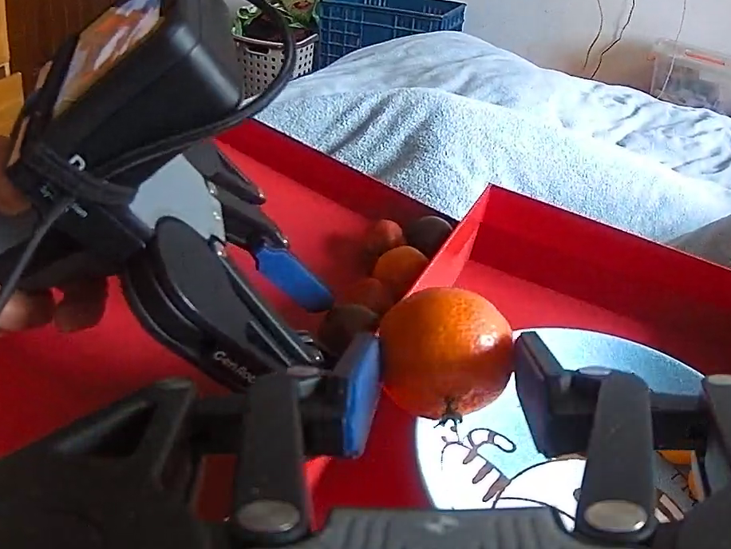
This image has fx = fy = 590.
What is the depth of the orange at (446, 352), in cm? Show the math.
Physical span ≈ 3.4 cm
Edges: (441, 287), (452, 419)
Apparent span = √((452 − 441)² + (419 − 287)²) = 132 px
Distance from the camera = focal length × physical span / apparent span = 590 × 3.4 / 132 = 15.2 cm
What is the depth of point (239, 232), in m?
0.282
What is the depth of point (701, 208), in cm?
66.2
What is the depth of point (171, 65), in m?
0.150
